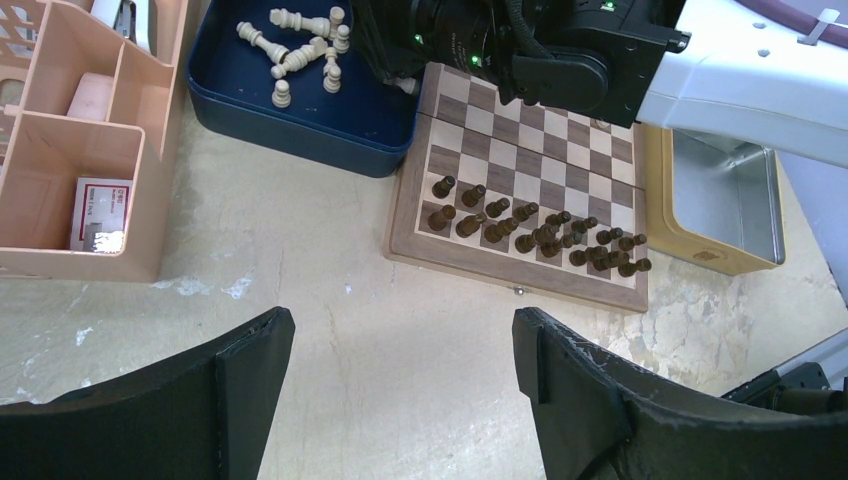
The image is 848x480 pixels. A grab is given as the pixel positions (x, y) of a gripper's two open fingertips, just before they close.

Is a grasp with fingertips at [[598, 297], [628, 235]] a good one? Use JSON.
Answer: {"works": false, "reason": "slips"}

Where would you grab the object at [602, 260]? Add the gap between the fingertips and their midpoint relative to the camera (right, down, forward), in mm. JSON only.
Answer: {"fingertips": [[584, 240], [647, 276]], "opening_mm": 85, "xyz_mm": [195, 15, 448]}

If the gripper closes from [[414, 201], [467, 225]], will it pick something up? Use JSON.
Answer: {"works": false, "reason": "blocked"}

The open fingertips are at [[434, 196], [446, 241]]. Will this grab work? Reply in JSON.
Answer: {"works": true}

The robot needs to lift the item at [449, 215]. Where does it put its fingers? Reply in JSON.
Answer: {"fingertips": [[435, 199], [446, 238]]}

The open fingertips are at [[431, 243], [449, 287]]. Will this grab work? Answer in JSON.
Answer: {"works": false, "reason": "misses"}

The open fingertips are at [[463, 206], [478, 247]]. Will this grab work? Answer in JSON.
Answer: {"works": true}

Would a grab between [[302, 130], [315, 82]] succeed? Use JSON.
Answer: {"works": false, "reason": "misses"}

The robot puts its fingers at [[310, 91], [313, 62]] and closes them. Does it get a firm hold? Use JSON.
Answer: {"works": false, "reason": "misses"}

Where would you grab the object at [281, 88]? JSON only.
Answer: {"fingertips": [[263, 94], [300, 103]]}

